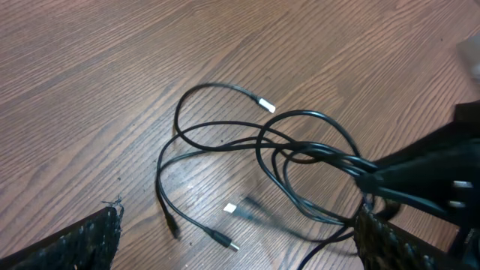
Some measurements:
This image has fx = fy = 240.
Q1. How far would my fingertips travel in a straight line to get to the white-tipped plug located at (264, 103)?
A1. I estimate 30.4 centimetres.

